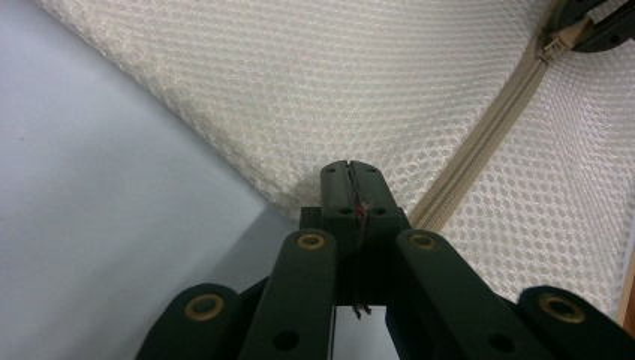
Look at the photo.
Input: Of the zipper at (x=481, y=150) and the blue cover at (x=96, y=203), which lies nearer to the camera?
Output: The blue cover
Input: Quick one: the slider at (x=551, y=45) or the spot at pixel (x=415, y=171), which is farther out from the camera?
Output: The slider at (x=551, y=45)
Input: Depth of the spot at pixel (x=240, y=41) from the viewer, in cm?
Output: 12.1 cm
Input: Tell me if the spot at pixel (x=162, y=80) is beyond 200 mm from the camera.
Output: No
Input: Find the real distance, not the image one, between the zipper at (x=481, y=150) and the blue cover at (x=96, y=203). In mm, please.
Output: 137 mm
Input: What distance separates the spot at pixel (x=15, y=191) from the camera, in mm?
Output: 93 mm
